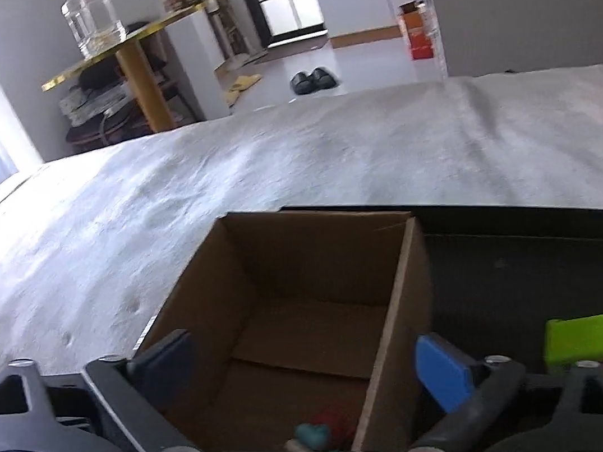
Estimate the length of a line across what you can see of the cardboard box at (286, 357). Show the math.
Actual size ~ 15.3 cm
Opposite edges: (286, 440), (287, 212)
Apparent size = sqrt((287 - 286)**2 + (440 - 212)**2) = 228 px
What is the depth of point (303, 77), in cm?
202.4
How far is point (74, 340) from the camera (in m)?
0.40
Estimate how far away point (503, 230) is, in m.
0.32
